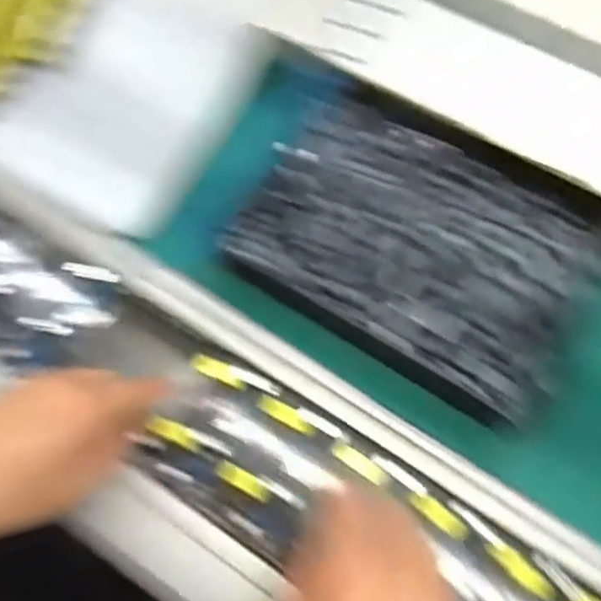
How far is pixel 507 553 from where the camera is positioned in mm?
336

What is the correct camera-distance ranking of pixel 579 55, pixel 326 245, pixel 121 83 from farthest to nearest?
1. pixel 579 55
2. pixel 121 83
3. pixel 326 245

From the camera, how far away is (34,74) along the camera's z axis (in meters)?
0.449

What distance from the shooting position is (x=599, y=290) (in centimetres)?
38.0

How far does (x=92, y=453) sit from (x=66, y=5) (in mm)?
334

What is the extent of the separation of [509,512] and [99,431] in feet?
0.784

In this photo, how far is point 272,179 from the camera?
1.328 feet

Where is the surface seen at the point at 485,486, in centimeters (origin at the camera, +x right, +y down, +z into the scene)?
(10.9, 11.0, 35.1)

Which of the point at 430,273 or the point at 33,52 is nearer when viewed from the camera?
the point at 430,273

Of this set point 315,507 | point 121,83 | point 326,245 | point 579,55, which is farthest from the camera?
point 579,55

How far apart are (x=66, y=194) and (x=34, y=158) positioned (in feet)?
0.119

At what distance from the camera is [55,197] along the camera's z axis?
0.432 m

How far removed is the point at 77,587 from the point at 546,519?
1.351 feet

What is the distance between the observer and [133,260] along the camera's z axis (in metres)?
0.406

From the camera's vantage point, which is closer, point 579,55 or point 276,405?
point 276,405

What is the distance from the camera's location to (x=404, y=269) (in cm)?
38.3

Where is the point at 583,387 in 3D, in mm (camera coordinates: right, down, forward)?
(171, 52, 361)

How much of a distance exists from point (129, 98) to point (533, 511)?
0.382m

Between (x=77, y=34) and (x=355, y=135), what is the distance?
0.731 feet

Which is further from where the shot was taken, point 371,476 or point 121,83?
point 121,83

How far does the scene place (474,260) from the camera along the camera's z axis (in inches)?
15.31

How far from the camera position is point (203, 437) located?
360 mm

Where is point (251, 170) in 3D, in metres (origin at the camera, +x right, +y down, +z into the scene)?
(-0.034, -0.089, 0.410)
